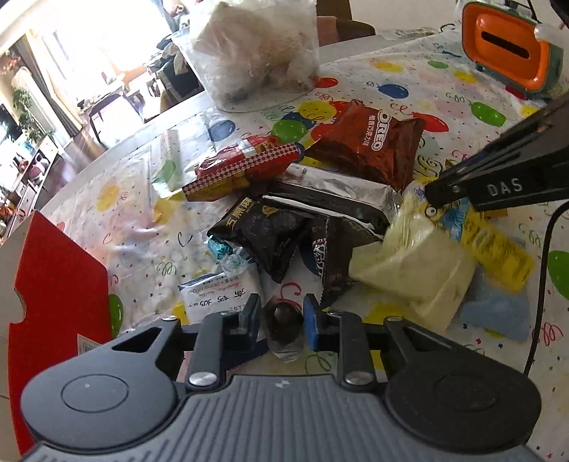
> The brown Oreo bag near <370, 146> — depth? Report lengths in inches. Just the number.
7.8
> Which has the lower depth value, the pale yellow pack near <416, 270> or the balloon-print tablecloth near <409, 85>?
pale yellow pack
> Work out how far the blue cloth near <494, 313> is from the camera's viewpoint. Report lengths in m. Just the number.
0.130
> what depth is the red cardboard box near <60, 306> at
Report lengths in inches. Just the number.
5.8
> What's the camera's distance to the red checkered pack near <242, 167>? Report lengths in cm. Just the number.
21.0
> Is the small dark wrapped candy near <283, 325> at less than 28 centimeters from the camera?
Yes.
